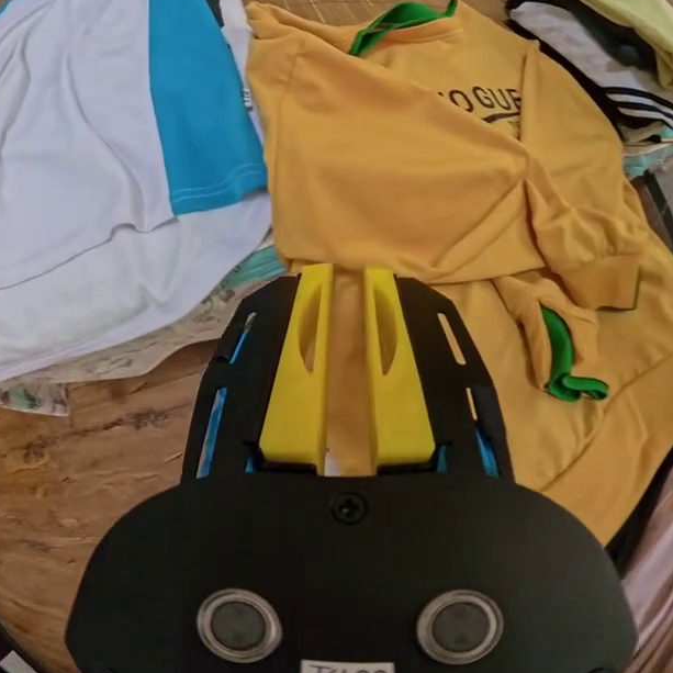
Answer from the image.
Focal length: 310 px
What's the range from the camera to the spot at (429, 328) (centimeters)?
9.2 cm
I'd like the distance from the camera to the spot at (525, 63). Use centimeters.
24.3 cm
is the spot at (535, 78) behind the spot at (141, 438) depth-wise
No
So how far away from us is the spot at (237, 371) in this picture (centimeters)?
8.3 cm
